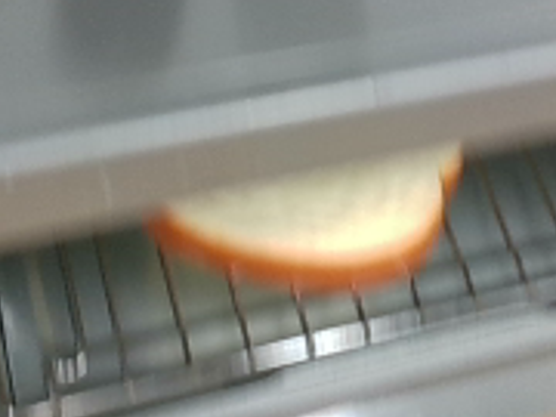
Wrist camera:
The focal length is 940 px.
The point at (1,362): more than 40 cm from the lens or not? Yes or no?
no
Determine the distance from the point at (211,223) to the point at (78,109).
About 9.6 cm.
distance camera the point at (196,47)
The point at (196,47) sits about 18.7 cm away.
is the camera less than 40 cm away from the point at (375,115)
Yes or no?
yes
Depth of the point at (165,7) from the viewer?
That's 19.1 cm.
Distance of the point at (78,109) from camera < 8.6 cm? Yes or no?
no
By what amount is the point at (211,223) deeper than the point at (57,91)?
9.1 cm, approximately.
